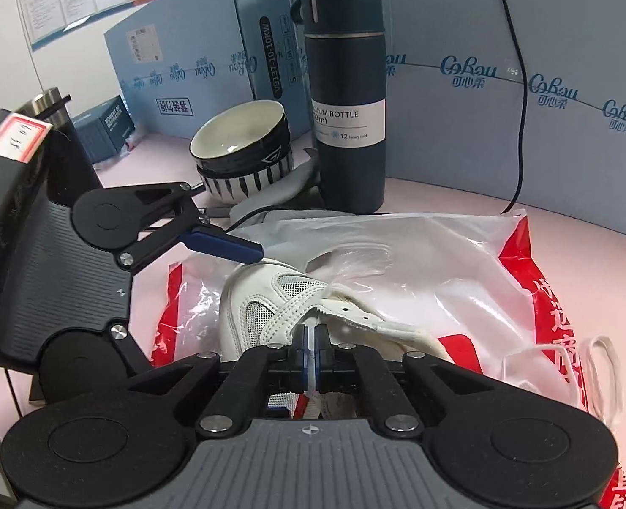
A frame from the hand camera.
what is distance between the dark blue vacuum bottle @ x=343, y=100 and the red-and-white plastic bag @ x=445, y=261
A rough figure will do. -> Close to 151 millimetres.
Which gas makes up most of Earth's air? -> Nitrogen
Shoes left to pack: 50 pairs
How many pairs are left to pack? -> 50 pairs
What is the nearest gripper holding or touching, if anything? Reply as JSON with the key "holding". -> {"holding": null}
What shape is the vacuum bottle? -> The vacuum bottle is a tall cylinder.
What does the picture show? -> A black robot gripper is in front of a white shoe on a red-and-white plastic bag, with bowls, a bottle and blue boxes behind it on a pink table.
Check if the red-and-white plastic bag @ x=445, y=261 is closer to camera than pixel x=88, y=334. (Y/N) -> N
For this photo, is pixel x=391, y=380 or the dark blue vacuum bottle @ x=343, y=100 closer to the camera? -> The nearer one is pixel x=391, y=380.
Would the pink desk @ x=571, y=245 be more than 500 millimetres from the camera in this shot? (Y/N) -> N
